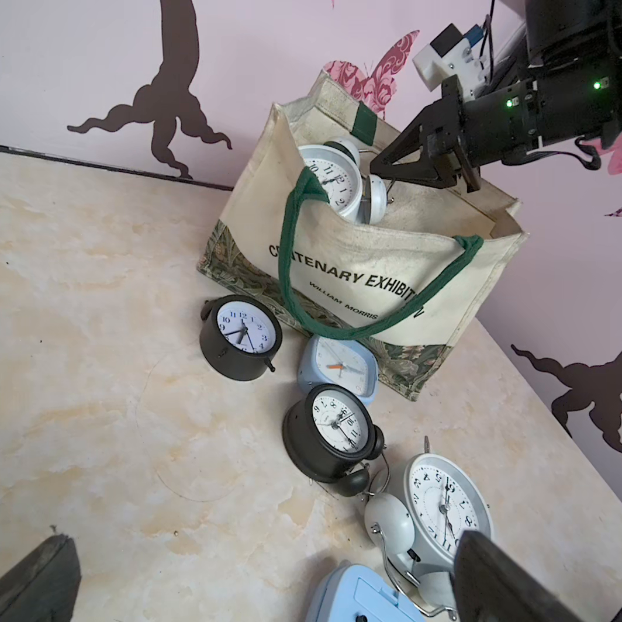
- Is the Euclidean distance from the gripper fingertips to the light blue alarm clock at pixel (x=342, y=363) at most 300mm? True or false?
- False.
- In the photo, compared with the small black clock at pixel (x=241, y=332), is the white clock at pixel (x=358, y=196) down or up?
- Up.
- Would the fingertips overshoot the white clock at pixel (x=358, y=196) if the gripper advanced 200mm? True or false?
- False.
- Seen in the photo, is the small black clock at pixel (x=241, y=332) positioned left or right of the light blue alarm clock at pixel (x=342, y=363)?
- Left.
- Left or right: which way does the small black clock at pixel (x=241, y=332) travel to reach the white clock at pixel (x=358, y=196) in this shot?
- Right.
